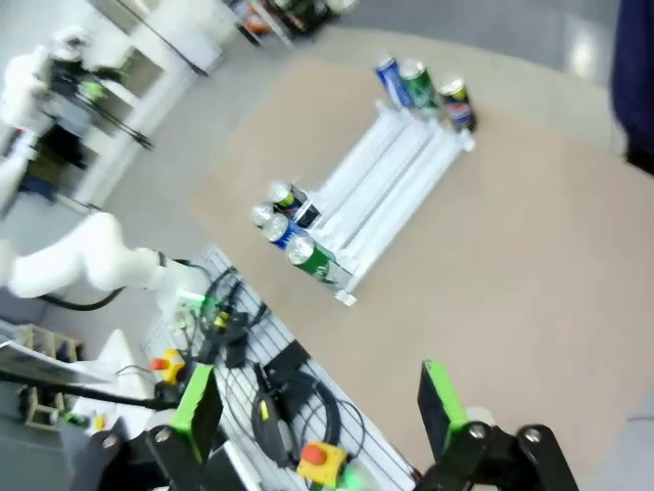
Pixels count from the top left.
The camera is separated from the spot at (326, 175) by 81 cm.
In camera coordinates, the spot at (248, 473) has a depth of 72 cm.
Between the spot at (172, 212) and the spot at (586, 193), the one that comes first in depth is the spot at (586, 193).
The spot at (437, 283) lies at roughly 58 cm from the camera.
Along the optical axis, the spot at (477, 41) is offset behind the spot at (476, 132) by 124 cm.
